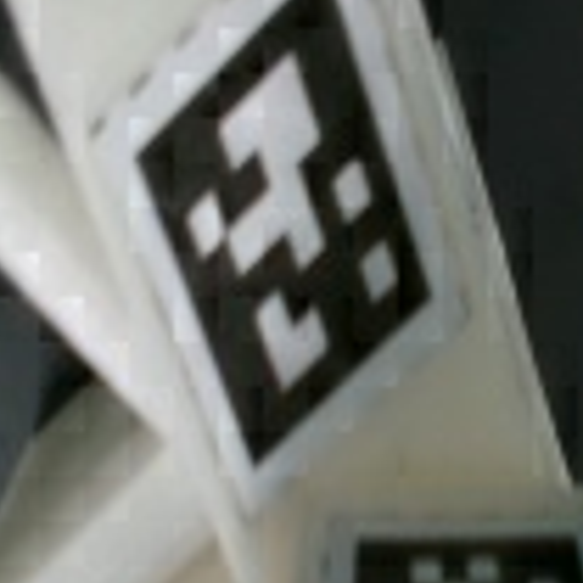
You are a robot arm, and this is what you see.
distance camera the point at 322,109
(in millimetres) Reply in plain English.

The point at 322,109 has a depth from the camera of 101 millimetres.

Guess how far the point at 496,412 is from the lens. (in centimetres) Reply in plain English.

Relative to the camera, the point at 496,412 sits at a depth of 10.5 centimetres.

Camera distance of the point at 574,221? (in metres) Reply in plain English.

The depth of the point at 574,221 is 0.182 metres.

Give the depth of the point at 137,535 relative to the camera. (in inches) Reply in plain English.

Along the camera's viewing axis, the point at 137,535 is 5.0 inches out.

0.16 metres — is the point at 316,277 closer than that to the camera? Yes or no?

yes

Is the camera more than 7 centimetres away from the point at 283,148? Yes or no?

yes

